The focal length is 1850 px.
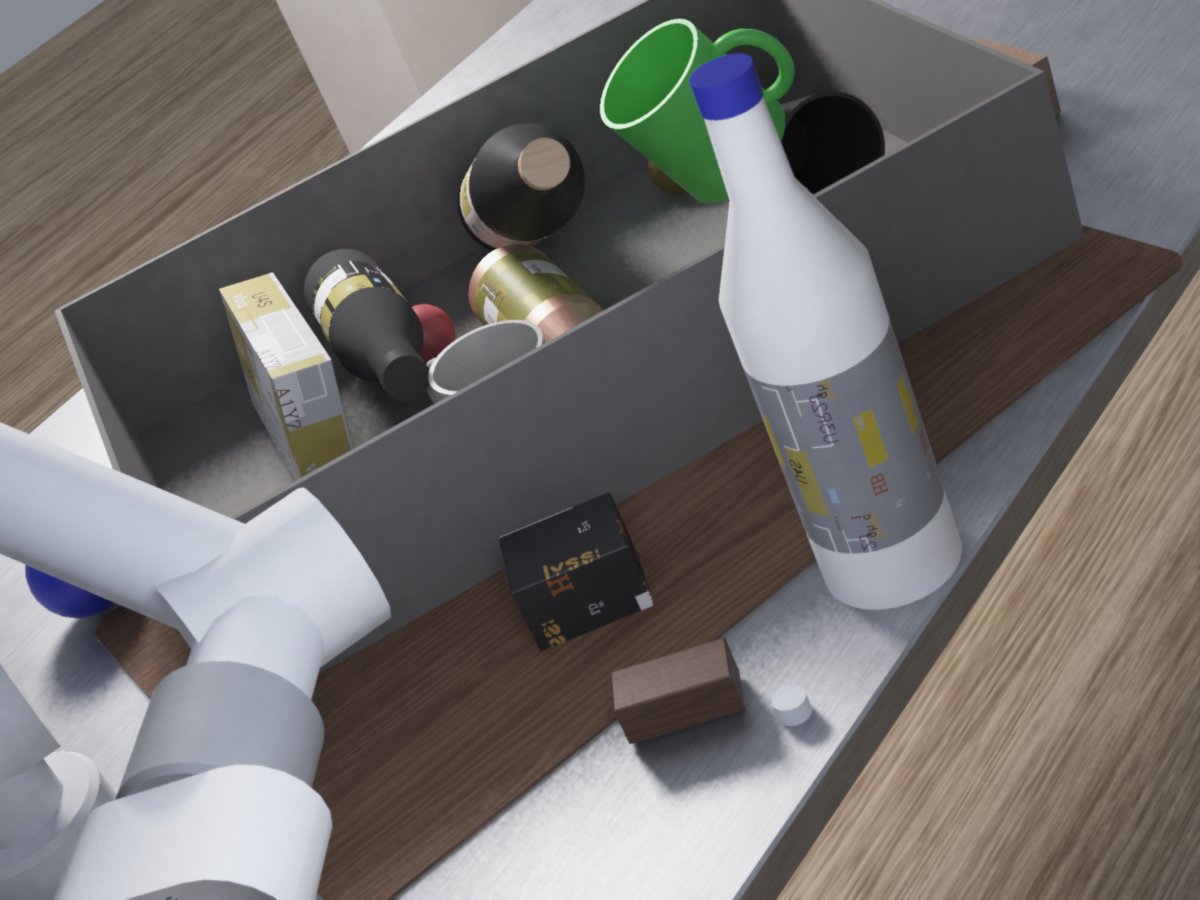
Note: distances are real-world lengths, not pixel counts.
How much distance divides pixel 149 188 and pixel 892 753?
2.914 m

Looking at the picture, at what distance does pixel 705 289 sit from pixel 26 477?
16.63 inches

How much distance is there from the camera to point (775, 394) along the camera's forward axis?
35.52 inches

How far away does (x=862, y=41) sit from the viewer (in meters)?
1.329

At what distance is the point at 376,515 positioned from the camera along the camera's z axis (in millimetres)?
1066

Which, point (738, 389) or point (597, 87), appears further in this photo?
point (597, 87)

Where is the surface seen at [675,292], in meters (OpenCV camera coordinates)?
(0.044, -0.092, 1.079)

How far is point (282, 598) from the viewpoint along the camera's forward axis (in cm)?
80.8

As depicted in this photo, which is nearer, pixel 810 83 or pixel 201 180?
pixel 810 83

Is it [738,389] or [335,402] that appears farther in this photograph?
[335,402]

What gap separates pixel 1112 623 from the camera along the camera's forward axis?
7.298 feet

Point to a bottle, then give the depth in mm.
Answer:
[521, 187], 1164 mm

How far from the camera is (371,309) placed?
1208mm

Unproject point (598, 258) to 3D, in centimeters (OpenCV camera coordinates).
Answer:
(-0.1, -14.2, 137.7)

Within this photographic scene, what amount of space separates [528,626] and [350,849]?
15.6 cm

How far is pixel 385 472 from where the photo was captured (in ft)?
3.467

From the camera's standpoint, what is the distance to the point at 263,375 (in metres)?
1.229

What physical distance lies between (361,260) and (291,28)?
2118 millimetres
